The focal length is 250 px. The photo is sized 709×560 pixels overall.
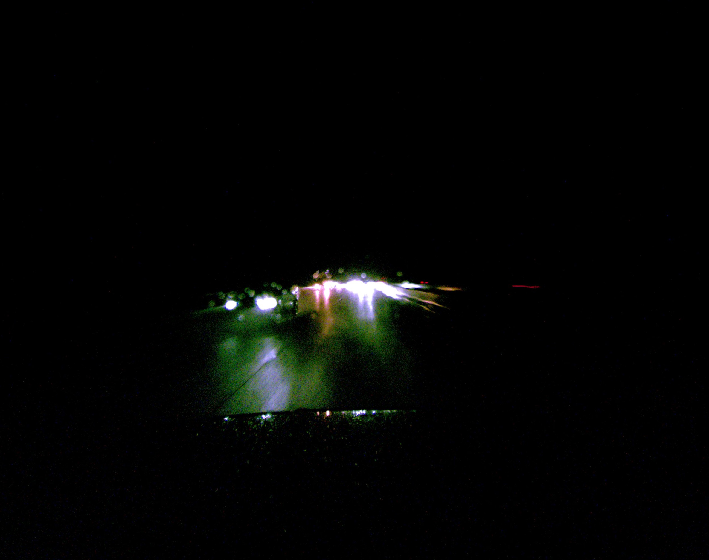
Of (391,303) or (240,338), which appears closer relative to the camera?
(240,338)

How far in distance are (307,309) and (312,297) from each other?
973cm

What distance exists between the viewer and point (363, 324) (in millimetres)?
9372

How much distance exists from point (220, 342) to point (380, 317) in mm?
6162

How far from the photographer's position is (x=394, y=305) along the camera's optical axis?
51.7 ft

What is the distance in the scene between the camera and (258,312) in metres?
8.68

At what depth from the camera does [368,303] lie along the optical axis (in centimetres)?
1750

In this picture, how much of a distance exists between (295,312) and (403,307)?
6.43 m

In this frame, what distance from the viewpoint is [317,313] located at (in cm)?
1297

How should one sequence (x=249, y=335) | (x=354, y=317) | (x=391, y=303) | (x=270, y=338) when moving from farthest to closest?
(x=391, y=303) > (x=354, y=317) > (x=249, y=335) > (x=270, y=338)

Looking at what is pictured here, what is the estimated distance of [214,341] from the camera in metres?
7.28

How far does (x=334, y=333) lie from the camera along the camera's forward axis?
25.6ft

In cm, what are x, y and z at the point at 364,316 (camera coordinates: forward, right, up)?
(1147, 41, -156)

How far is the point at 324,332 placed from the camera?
8071 mm

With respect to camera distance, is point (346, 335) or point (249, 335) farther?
point (249, 335)

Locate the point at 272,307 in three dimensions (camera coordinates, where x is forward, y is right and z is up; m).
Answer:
(8.92, -2.98, -0.90)

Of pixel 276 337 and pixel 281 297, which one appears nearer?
pixel 276 337

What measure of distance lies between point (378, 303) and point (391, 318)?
6.96m

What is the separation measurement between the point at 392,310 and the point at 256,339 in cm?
758

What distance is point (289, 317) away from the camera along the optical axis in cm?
1182

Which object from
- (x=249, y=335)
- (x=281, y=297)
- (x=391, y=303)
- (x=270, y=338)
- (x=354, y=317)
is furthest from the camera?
(x=391, y=303)

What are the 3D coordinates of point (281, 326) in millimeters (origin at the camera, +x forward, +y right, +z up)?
(9369, -2789, -1649)

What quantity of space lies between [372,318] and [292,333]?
146 inches
